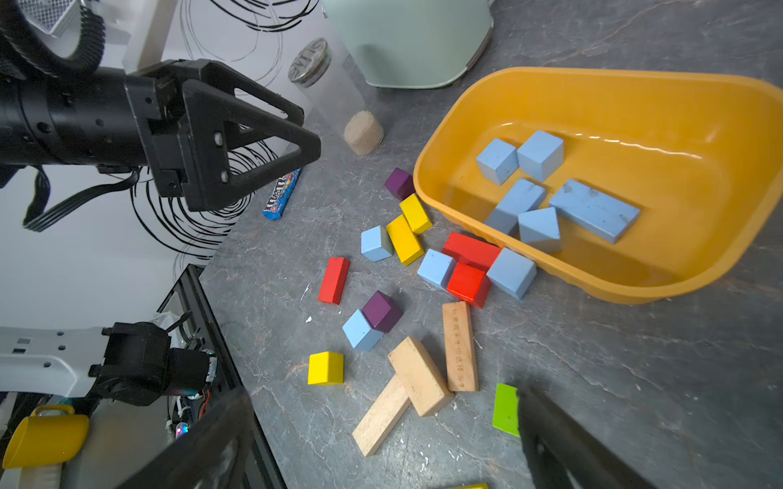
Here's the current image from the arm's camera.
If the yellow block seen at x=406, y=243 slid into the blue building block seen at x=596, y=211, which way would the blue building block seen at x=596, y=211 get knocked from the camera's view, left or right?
right

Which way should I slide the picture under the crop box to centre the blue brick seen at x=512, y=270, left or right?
left

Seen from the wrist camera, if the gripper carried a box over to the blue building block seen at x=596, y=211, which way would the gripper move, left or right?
right

